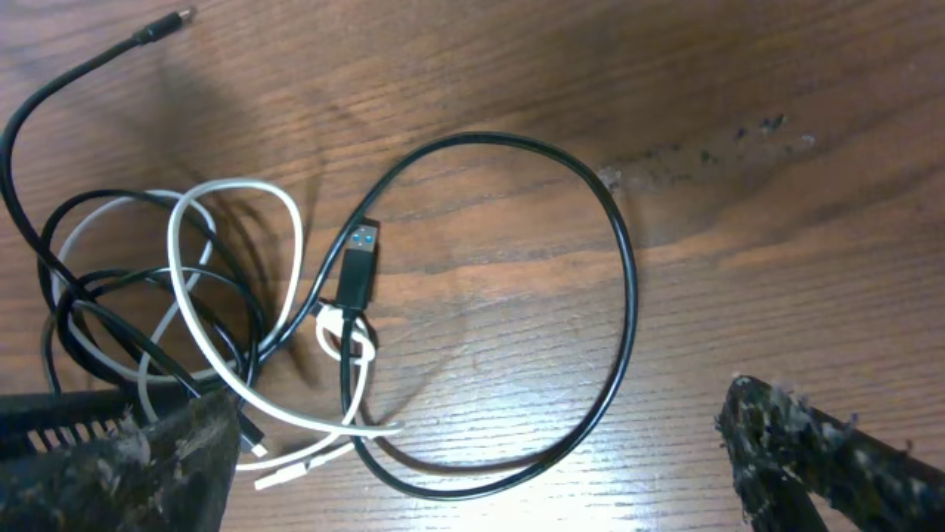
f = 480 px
How far should I advance the hand so its fingertips are level with the black USB plug near (356, 281)?
13.0 cm

What's the left-right separation from the fingertips to the black USB plug near (356, 281)?
5.3 cm left

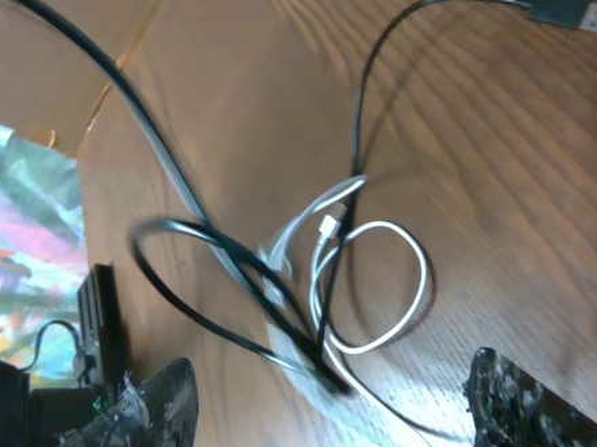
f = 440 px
How far should I advance the hand so its fingertips are level with the black USB plug near (573, 19)?
19.3 cm

What's the left-right separation from the fingertips to the black USB plug near (573, 19)?
13.5 cm right

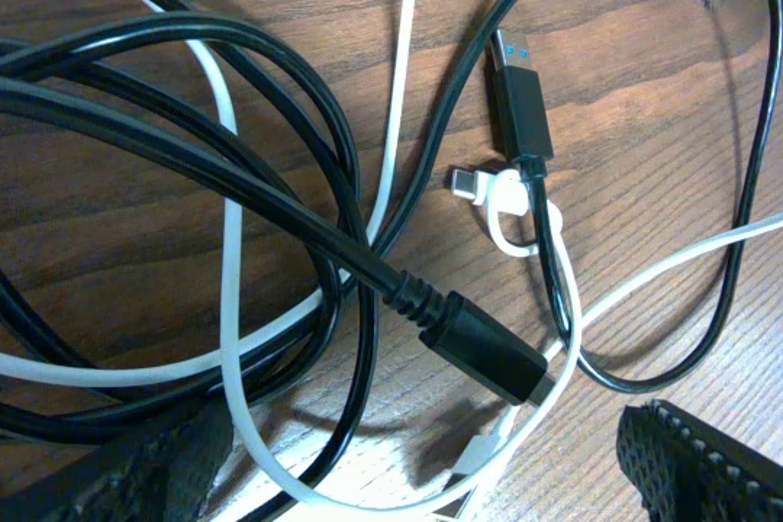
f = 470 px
How far should I advance the hand so its fingertips are level with the black USB plug near (516, 81)?
7.8 cm

What's the left-right separation from the fingertips to the black USB plug near (516, 81)?
2.7 cm right

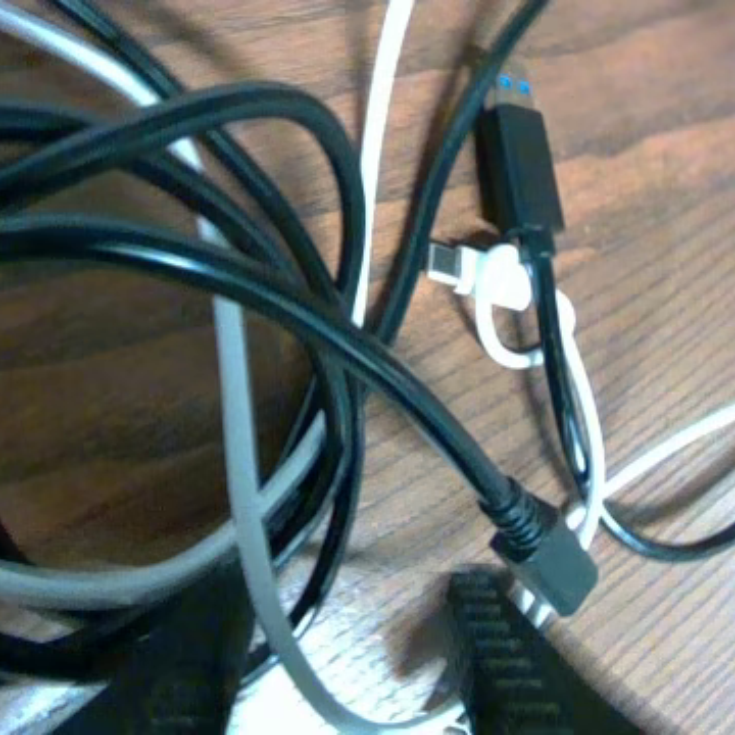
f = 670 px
How far should I advance the hand so its fingertips are level with the black USB plug near (515, 160)?
7.4 cm

What's the left-right separation from the fingertips to the black USB plug near (515, 160)?
3.5 cm right

